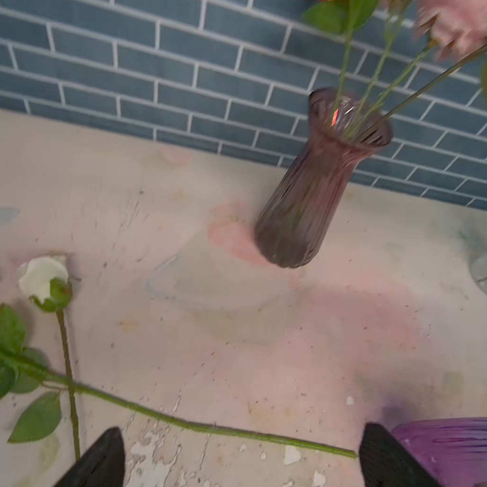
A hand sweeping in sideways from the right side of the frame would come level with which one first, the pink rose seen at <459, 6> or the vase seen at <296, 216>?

The pink rose.

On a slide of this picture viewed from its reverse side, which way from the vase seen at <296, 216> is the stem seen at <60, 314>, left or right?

Right.

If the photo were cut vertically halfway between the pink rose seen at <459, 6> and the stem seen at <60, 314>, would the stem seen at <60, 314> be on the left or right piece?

Left.

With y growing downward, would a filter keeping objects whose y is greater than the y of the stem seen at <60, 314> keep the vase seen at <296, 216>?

No.

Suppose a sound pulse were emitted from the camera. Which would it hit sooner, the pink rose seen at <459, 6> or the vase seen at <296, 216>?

The pink rose.

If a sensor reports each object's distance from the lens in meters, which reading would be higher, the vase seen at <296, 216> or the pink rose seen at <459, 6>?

The vase.

